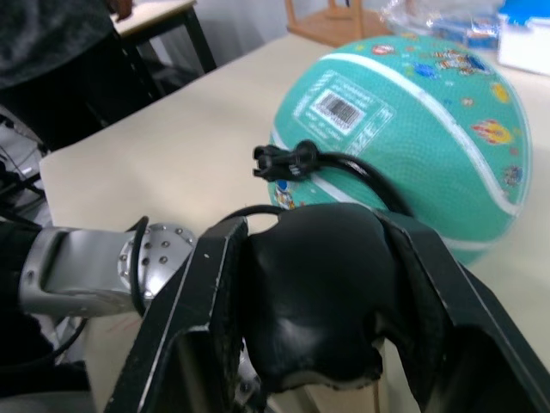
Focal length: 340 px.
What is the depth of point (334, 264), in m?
0.072
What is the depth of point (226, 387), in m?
0.065
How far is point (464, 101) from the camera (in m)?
0.176
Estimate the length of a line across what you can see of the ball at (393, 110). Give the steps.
Physical size ≈ 15.2 cm
Opposite edges: (316, 63), (527, 194)
Size in pixels = √((527 - 316)² + (194 - 63)²) = 248 px
